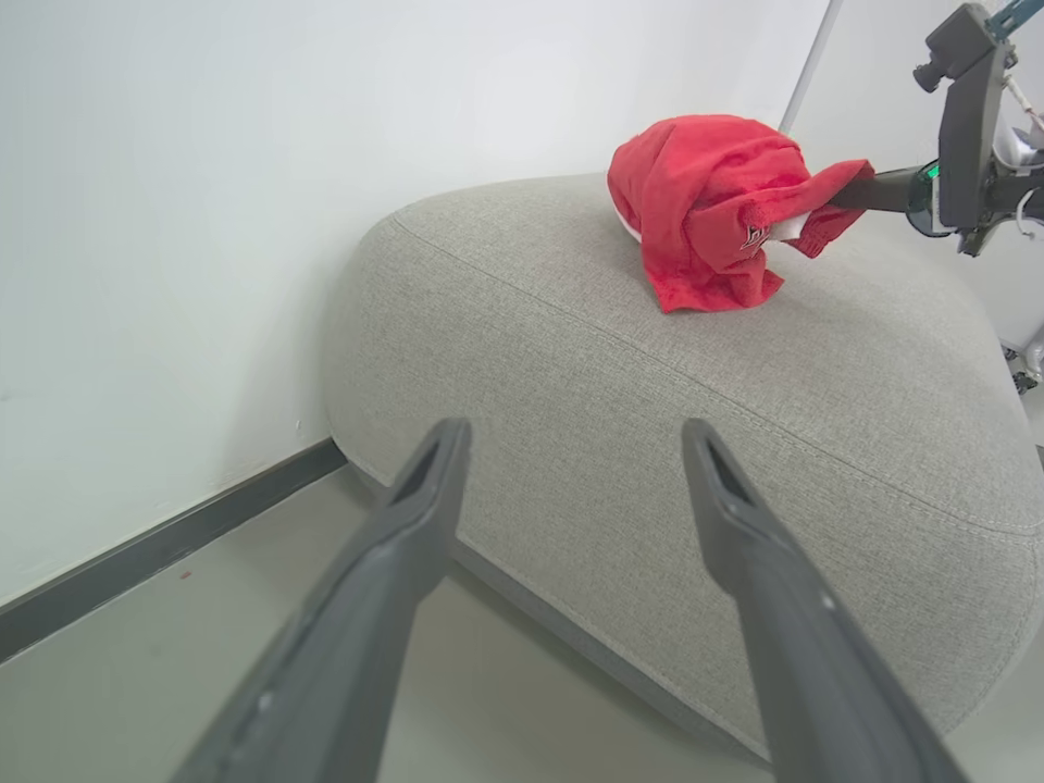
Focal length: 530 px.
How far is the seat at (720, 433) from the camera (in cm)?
34.7
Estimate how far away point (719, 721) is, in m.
0.369
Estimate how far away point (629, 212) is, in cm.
36.3
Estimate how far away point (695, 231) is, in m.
0.309
